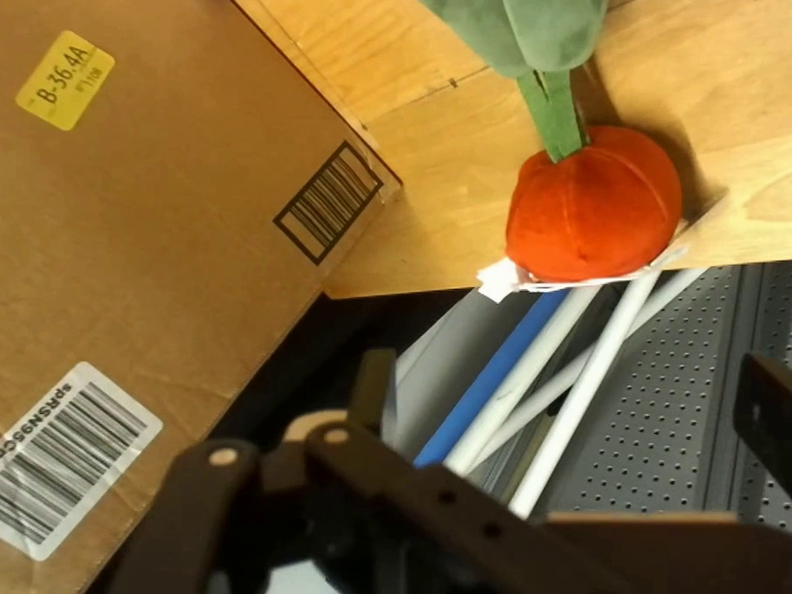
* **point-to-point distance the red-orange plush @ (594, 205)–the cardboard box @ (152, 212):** 8.9 inches
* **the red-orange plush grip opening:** 3.1 inches
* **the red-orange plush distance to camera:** 11.1 inches
